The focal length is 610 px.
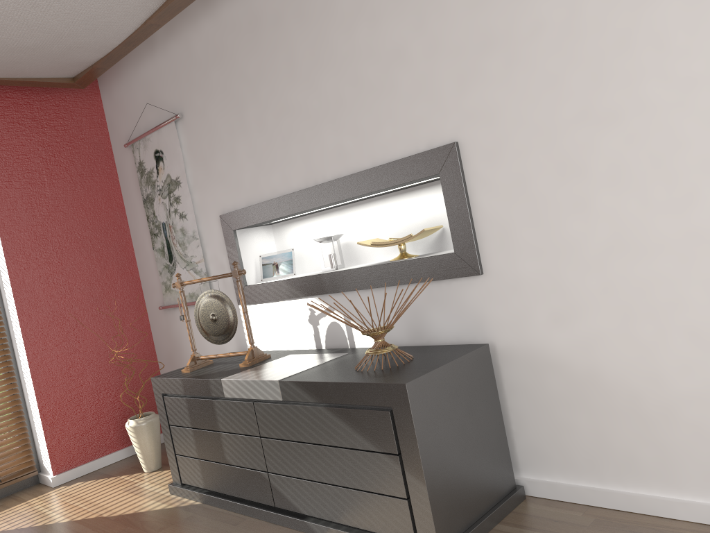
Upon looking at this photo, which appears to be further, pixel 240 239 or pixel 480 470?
pixel 240 239

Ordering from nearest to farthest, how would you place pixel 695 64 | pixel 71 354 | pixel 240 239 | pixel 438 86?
pixel 695 64 < pixel 438 86 < pixel 240 239 < pixel 71 354

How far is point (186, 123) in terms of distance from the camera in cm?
352

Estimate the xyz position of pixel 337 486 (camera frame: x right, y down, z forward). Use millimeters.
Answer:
(-65, 809, 2259)

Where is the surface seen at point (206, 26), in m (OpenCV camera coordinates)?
(-0.79, -1.27, 3.25)

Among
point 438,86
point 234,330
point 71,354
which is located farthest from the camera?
point 71,354

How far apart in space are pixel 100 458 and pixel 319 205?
7.55 ft

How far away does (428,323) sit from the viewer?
256 centimetres

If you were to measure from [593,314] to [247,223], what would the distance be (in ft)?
6.09

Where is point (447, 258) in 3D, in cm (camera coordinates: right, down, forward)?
(36, -3, 242)

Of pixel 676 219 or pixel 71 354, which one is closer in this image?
pixel 676 219

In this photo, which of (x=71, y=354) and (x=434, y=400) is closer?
(x=434, y=400)

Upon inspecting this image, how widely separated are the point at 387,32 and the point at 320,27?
1.26 feet

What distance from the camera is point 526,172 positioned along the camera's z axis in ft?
7.05

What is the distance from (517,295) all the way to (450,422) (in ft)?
1.75

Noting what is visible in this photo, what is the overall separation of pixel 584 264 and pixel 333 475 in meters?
1.16

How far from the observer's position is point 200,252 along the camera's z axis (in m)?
3.61

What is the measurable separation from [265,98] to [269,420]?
1548 mm

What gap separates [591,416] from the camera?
2133 millimetres

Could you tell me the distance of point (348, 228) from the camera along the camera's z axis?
313 cm

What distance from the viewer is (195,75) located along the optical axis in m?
3.38

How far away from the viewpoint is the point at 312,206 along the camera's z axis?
289 cm

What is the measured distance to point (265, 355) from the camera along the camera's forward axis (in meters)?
3.00
